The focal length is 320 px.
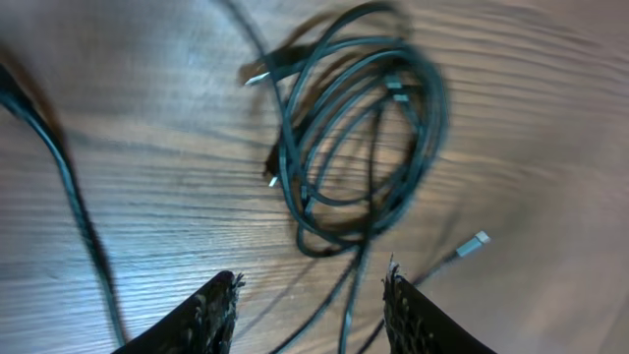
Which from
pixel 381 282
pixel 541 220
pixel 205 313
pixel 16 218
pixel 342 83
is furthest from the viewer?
pixel 541 220

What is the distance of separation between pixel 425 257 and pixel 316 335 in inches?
4.56

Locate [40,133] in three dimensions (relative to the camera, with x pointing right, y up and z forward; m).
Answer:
(-0.116, 0.019, 0.133)

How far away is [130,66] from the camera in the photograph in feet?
0.462

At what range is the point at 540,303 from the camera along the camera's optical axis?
444 millimetres

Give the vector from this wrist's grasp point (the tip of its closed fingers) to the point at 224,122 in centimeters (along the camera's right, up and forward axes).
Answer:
(-4.7, 6.3, 7.2)

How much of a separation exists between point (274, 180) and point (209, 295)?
0.391ft

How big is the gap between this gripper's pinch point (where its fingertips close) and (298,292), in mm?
145

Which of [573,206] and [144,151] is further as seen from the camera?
[573,206]

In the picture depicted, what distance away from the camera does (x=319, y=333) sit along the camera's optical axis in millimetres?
257

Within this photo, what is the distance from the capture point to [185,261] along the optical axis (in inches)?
7.22

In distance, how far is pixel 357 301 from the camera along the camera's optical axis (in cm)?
26.4

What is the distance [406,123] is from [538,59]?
14.4 centimetres

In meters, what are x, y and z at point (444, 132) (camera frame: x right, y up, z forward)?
(0.099, 0.035, 0.244)

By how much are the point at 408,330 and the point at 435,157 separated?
19.6 centimetres

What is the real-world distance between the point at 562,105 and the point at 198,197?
1.117 feet

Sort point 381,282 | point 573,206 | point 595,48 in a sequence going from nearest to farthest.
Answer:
1. point 381,282
2. point 595,48
3. point 573,206

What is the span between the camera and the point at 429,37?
0.209 m

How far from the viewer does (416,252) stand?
0.277 metres

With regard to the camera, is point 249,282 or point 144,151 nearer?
point 144,151

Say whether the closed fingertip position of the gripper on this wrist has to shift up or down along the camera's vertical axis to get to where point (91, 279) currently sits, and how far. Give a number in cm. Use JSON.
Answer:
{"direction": "down", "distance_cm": 1.9}

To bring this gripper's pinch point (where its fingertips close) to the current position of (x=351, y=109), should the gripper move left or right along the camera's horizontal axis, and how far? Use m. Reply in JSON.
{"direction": "right", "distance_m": 0.024}

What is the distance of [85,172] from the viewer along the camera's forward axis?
14.6cm

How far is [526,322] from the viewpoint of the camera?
44.5cm

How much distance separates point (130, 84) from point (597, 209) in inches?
21.63

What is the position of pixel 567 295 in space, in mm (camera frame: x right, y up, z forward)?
(384, -179, 481)
